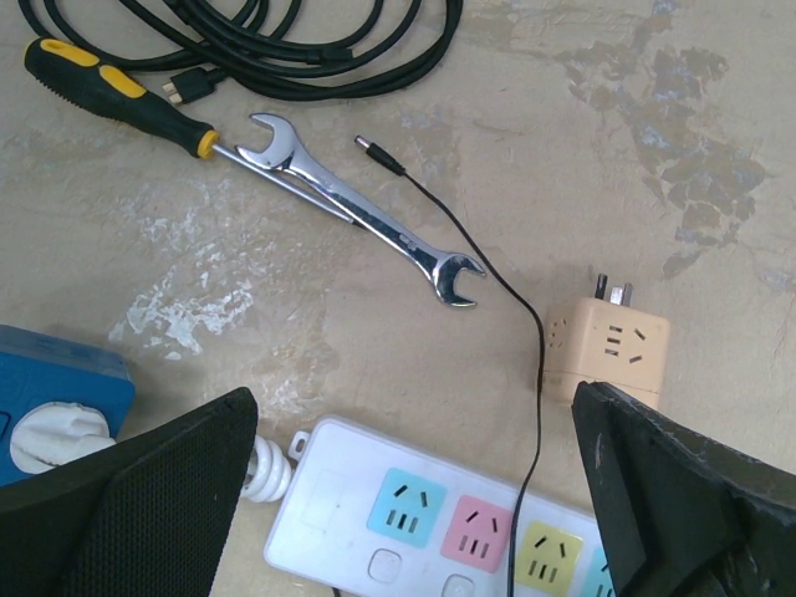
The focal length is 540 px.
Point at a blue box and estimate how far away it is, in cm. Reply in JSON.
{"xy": [31, 370], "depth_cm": 21.5}
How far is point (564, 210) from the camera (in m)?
0.35
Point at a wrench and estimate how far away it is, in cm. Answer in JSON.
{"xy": [284, 156], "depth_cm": 31.5}
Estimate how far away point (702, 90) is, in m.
0.38
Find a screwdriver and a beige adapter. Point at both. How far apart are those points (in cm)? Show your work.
Screwdriver: at (86, 81), depth ≈ 28.0 cm
Beige adapter: at (607, 338), depth ≈ 28.5 cm
Offset in the image plane ≈ 30.9 cm
Depth offset = 28.5 - 28.0 = 0.5 cm
Total distance = sqrt(offset in the image plane^2 + depth offset^2) = sqrt(30.9^2 + 0.5^2) = 30.9 cm
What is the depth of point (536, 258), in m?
0.34
